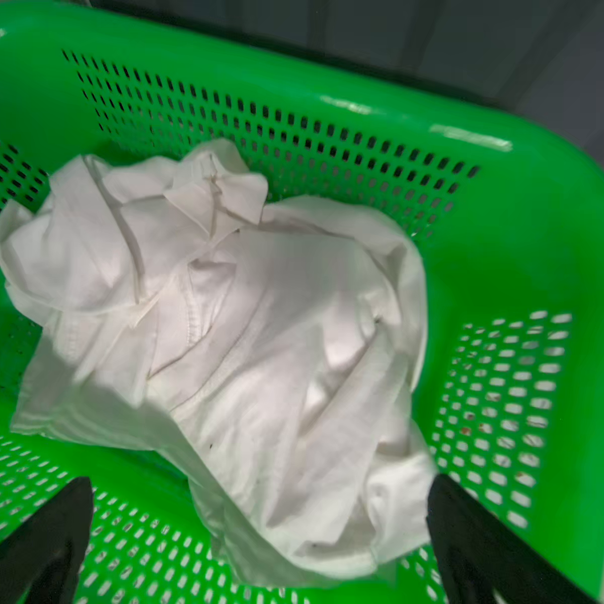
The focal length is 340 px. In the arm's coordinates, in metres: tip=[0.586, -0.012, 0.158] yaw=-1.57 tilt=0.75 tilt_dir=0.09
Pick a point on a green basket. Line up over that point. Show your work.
Green basket: at (558, 209)
Where the gripper would land: (268, 458)
Gap right in the image ≈ 0.130 m
Gap up in the image ≈ 0.099 m
Image right, in the arm's axes = (cos(yaw), sin(yaw)) = (cos(-1.57), sin(-1.57)) = (0.001, -1.000)
Image up, in the arm's axes = (-sin(yaw), cos(yaw)) = (1.000, 0.001)
Move = gap right · image right + gap up · image up = 0.130 · (0.001, -1.000) + 0.099 · (1.000, 0.001) = (0.099, -0.130) m
Target = tip + move = (0.586, -0.012) + (0.099, -0.130) = (0.685, -0.142) m
Length of the move = √(0.099² + (-0.130)²) = 0.163 m
Lined up already (within 0.02 m)? 0.163 ≥ 0.02, so no
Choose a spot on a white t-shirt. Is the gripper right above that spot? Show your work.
White t-shirt: at (245, 340)
Where the gripper would land: (268, 458)
Gap right in the image ≈ -0.011 m
Gap up in the image ≈ 0.056 m
Image right, in the arm's axes = (cos(yaw), sin(yaw)) = (cos(-1.57), sin(-1.57)) = (0.001, -1.000)
Image up, in the arm's axes = (-sin(yaw), cos(yaw)) = (1.000, 0.001)
Move = gap right · image right + gap up · image up = -0.011 · (0.001, -1.000) + 0.056 · (1.000, 0.001) = (0.056, 0.011) m
Target = tip + move = (0.586, -0.012) + (0.056, 0.011) = (0.642, -0.001) m
Length of the move = √(0.056² + 0.011²) = 0.057 m
Lined up (within 0.02 m)? 0.057 ≥ 0.02, so no
